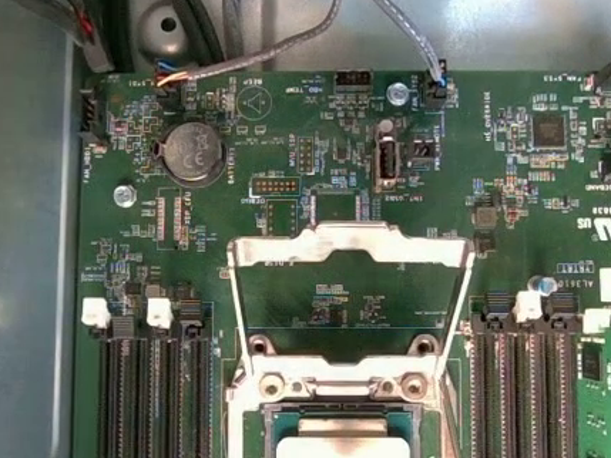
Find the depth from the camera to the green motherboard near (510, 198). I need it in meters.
Approx. 0.194 meters.
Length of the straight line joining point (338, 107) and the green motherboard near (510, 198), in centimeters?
Approx. 6.7 centimeters.
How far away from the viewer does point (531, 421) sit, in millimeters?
Approx. 178 millimeters.
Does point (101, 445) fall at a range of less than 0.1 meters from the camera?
No.
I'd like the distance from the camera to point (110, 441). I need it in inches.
Approx. 7.1 inches.
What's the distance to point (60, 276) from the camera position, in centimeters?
Approx. 18.7 centimeters.
